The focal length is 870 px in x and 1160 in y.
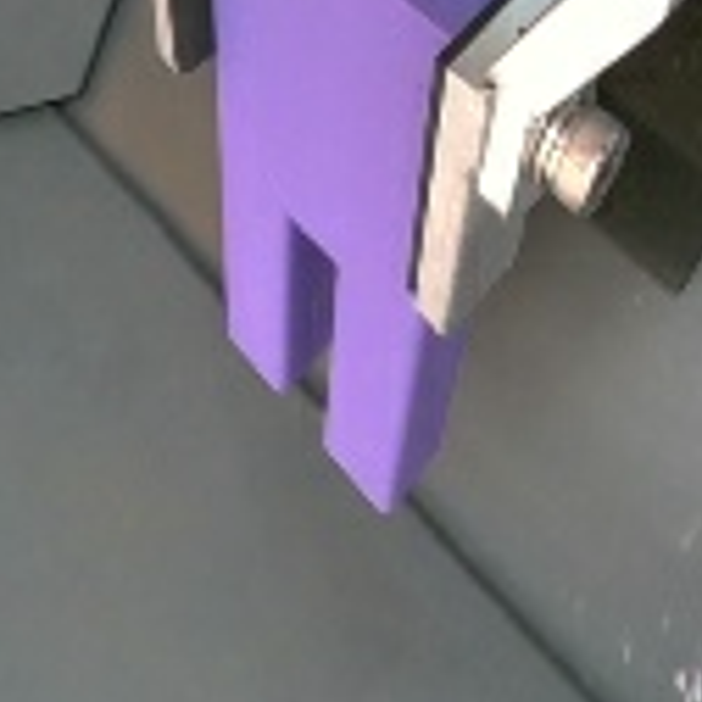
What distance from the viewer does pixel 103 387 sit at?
1.264ft

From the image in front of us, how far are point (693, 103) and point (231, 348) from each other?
0.674 feet

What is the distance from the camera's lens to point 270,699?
13.39 inches

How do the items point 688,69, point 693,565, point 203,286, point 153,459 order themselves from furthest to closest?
1. point 203,286
2. point 153,459
3. point 693,565
4. point 688,69

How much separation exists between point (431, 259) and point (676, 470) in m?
0.245

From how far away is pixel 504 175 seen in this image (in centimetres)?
10.6

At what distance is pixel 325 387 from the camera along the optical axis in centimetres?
39.3

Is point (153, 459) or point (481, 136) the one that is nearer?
point (481, 136)

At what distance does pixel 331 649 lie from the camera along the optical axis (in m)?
0.349

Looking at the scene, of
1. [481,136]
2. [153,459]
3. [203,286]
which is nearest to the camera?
[481,136]

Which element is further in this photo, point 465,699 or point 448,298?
point 465,699

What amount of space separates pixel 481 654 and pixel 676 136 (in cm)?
16.5

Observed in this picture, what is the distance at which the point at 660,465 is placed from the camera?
13.30 inches

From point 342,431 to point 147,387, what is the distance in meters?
0.224

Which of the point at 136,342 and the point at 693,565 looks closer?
the point at 693,565

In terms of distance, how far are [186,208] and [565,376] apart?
18.8 cm

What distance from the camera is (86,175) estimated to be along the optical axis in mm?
430

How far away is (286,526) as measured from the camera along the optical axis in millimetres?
367

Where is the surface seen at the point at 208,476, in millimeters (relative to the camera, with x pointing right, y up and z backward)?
(-62, -40, -373)

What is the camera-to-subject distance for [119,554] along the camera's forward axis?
357 mm

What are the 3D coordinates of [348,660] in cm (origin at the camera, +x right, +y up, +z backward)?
(-0.2, -9.1, -34.8)

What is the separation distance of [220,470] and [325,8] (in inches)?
10.45

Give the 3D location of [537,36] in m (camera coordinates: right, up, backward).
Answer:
(0.021, 0.027, -0.098)
